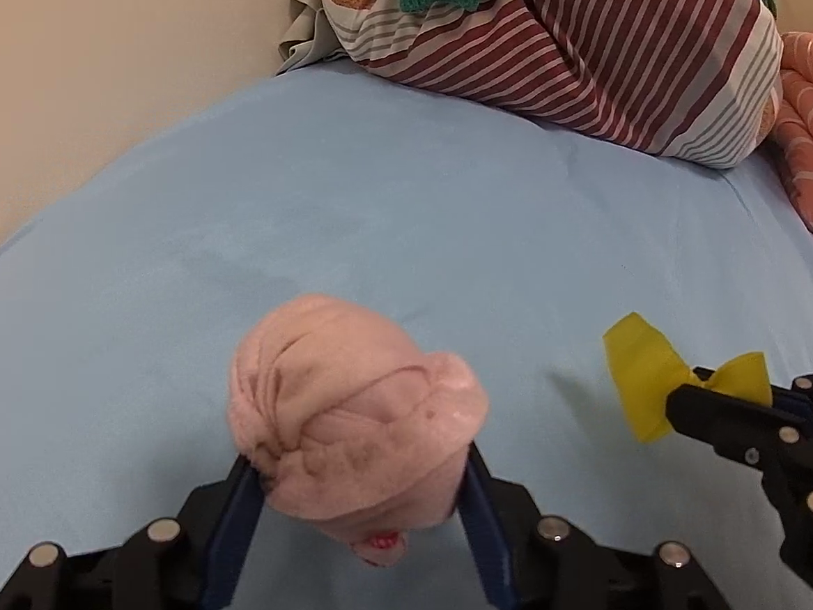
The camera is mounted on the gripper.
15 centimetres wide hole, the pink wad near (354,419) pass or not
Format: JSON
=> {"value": true}
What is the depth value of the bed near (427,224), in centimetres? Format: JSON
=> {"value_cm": 23.2}
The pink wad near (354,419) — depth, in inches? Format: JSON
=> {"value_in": 3.7}
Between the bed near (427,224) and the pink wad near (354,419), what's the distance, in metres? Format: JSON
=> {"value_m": 0.165}
